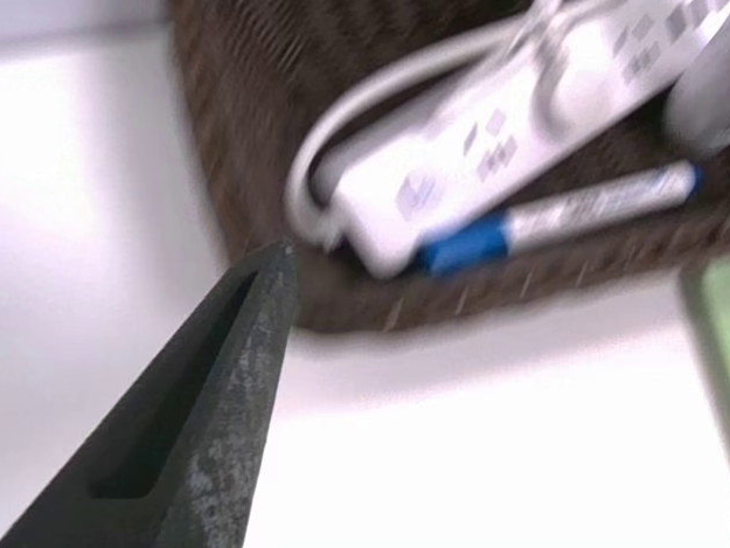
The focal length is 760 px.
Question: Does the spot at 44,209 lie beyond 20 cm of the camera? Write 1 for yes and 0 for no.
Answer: 1

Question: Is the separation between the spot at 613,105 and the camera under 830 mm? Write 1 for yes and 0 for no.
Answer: 1

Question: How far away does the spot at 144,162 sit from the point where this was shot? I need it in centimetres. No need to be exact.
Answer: around 39 cm

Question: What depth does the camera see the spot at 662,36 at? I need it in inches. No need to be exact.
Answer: around 13 in

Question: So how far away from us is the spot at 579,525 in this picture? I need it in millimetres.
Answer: around 333 mm

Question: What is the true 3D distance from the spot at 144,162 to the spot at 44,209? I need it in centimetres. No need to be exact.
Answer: around 5 cm

